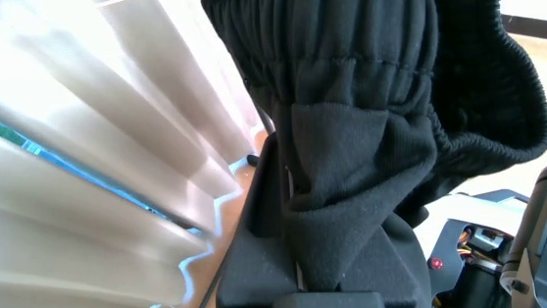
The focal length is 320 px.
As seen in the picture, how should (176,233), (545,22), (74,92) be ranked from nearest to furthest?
1. (74,92)
2. (176,233)
3. (545,22)

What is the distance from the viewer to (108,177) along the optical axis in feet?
2.48

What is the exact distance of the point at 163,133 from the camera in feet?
2.86

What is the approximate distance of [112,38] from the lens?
64.9 cm

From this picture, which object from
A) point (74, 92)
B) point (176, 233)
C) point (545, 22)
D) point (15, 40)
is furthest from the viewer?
point (545, 22)

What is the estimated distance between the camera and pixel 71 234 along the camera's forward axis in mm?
724

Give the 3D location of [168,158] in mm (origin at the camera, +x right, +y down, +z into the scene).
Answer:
(-305, 13, 924)

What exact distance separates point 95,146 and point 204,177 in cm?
44.6

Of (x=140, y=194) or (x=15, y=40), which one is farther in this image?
(x=140, y=194)

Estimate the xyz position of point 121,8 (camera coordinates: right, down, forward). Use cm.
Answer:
(-30.8, -29.4, 64.2)

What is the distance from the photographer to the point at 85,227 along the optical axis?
753 mm

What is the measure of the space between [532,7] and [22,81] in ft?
5.82

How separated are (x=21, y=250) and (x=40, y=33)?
1.428 feet

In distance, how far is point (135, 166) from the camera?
2.708 feet

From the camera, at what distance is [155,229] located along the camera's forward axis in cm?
97.9

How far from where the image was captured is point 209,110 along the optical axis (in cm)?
101.2

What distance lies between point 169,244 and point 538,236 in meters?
1.00

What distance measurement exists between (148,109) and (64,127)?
205mm

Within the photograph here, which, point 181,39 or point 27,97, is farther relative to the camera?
point 181,39

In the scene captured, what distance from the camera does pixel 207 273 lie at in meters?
1.26

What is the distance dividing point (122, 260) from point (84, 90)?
0.49m

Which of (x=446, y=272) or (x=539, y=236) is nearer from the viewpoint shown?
(x=539, y=236)

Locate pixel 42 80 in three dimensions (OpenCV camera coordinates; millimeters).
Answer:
(-415, -131, 569)
